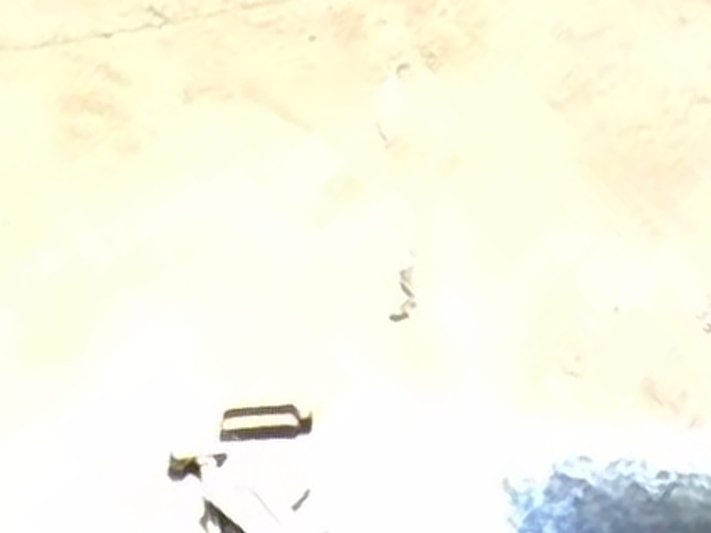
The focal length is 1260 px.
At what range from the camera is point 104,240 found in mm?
1675

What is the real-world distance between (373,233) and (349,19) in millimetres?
364

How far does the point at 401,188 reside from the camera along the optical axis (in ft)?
5.581

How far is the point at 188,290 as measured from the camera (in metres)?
1.640

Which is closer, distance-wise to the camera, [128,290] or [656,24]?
[128,290]

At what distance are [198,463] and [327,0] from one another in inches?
28.86

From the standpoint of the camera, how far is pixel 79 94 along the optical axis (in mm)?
1793

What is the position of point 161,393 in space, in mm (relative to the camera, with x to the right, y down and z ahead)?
(-237, 155, 1560)

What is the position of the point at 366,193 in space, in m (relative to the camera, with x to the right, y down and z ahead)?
(0.015, -0.099, 1.700)

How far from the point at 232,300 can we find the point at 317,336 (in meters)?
0.121

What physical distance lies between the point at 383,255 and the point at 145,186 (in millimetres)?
339

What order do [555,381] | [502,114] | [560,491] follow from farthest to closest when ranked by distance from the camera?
[502,114] → [555,381] → [560,491]

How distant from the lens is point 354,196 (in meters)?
1.695

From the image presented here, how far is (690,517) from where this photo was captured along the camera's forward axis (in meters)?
1.222

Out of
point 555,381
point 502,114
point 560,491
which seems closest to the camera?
point 560,491

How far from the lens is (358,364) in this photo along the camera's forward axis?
1597 millimetres

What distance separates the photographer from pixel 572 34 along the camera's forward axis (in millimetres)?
1815

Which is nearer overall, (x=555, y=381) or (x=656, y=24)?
(x=555, y=381)

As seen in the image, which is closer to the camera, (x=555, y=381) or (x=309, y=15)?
(x=555, y=381)

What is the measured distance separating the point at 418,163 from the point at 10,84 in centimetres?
58.4

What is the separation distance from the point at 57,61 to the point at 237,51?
0.834ft

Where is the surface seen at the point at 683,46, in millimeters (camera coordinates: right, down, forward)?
(479, -323, 1809)

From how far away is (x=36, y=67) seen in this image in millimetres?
1814
